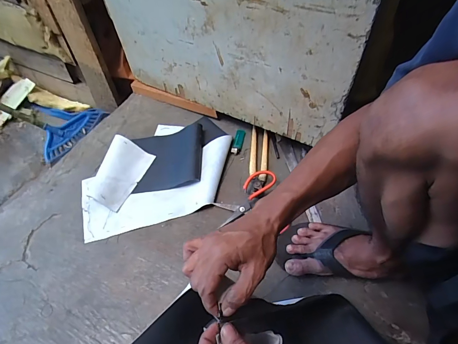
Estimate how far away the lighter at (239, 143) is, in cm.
81.9
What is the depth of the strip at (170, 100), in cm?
91.1
